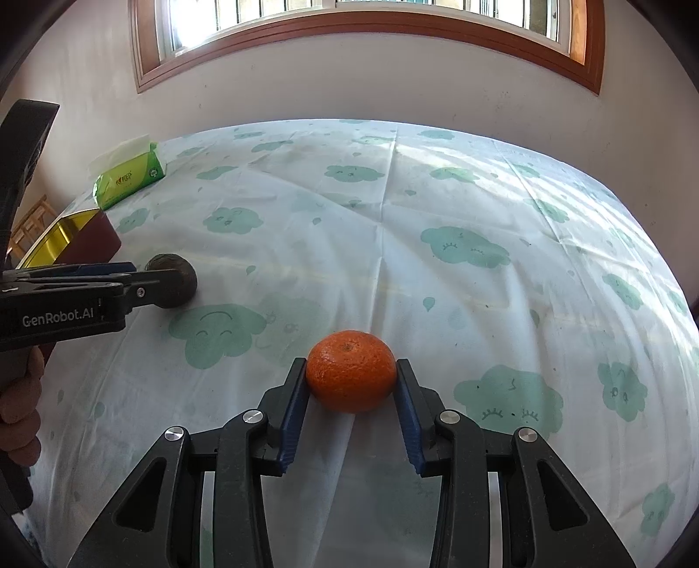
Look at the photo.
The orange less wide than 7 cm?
Yes.

